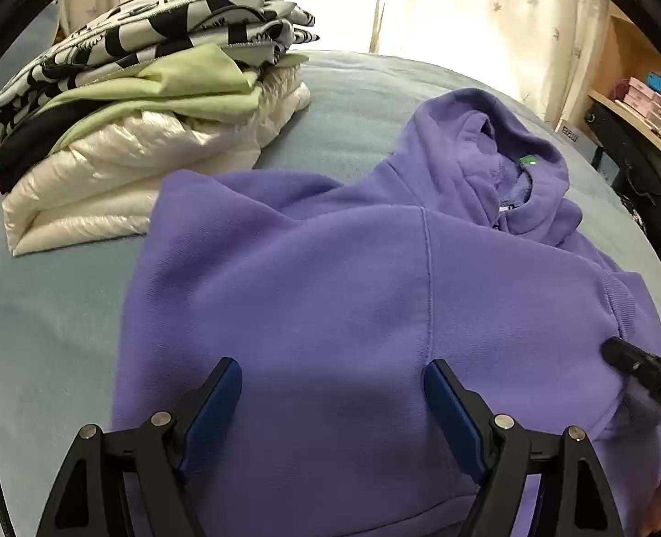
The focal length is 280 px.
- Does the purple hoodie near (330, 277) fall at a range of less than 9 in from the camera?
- yes
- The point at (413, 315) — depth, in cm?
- approx. 12 cm
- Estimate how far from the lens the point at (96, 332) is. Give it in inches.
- approx. 5 in
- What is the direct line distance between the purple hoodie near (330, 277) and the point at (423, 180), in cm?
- approx. 13 cm
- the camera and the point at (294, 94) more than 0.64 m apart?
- no
